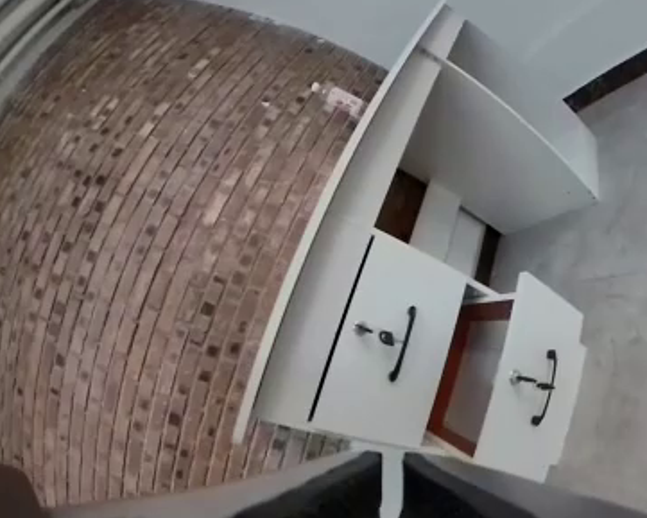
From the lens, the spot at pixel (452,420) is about 49 centimetres away.
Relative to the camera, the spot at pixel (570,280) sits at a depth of 62 centimetres.
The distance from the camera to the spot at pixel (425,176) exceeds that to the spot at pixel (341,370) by 65 centimetres.
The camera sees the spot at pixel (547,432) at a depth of 27 centimetres.
